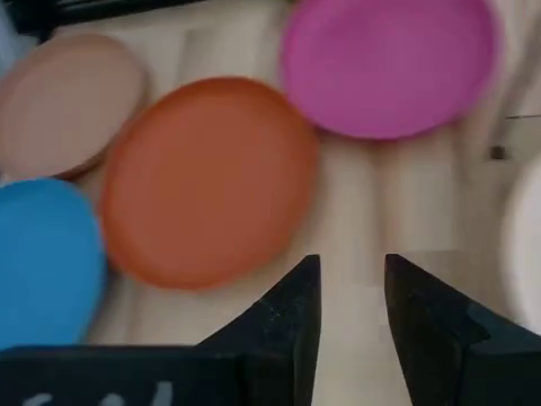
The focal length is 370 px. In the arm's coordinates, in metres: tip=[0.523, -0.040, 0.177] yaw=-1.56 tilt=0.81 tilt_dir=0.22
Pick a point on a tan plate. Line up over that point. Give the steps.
Tan plate: pixel (62, 103)
Going straight down, the gripper lands at: (386, 329)
Gap right in the image ~ -0.341 m
Gap up in the image ~ 0.246 m
Image right, in the arm's axes = (cos(yaw), sin(yaw)) = (cos(-1.56), sin(-1.56)) = (0.011, -1.000)
Image up, in the arm's axes = (-sin(yaw), cos(yaw)) = (1.000, 0.011)
Move = gap right * image right + gap up * image up = -0.341 * (0.011, -1.000) + 0.246 * (1.000, 0.011) = (0.242, 0.344) m
Goal = tip + move = (0.523, -0.040) + (0.242, 0.344) = (0.765, 0.304) m
Distance to move = sqrt(0.242**2 + 0.344**2) = 0.421 m
Already lined up (within 0.02 m)? 0.421 >= 0.02, so no
